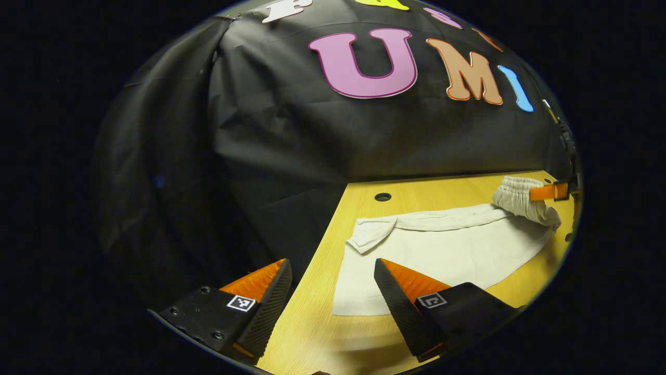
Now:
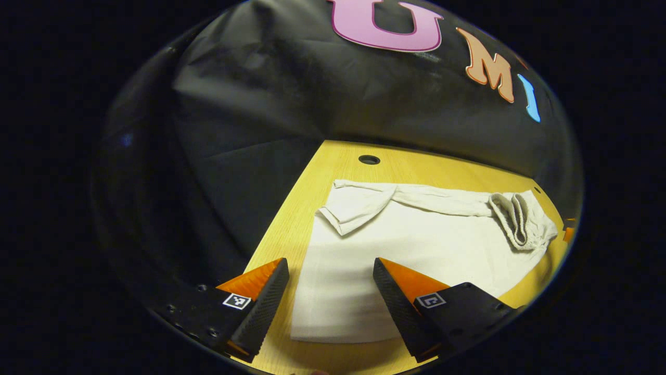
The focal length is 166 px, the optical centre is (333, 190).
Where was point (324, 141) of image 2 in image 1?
[348, 185]
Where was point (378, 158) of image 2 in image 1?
[390, 194]
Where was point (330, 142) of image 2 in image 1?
[352, 186]
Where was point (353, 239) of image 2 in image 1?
[369, 256]
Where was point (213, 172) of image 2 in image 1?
[262, 217]
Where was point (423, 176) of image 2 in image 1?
[426, 203]
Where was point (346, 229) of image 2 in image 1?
[363, 250]
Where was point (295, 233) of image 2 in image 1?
[332, 256]
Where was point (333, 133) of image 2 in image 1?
[353, 177]
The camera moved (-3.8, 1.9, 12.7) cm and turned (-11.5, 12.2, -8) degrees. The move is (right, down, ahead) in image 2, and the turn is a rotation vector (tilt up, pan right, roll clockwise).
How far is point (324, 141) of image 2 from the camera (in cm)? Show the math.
Same point in image 1: (348, 185)
Lens distortion: too large to triangulate
Depth ≈ 48.6 cm
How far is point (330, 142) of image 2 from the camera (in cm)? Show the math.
Same point in image 1: (352, 186)
Lens distortion: too large to triangulate
Depth ≈ 48.8 cm
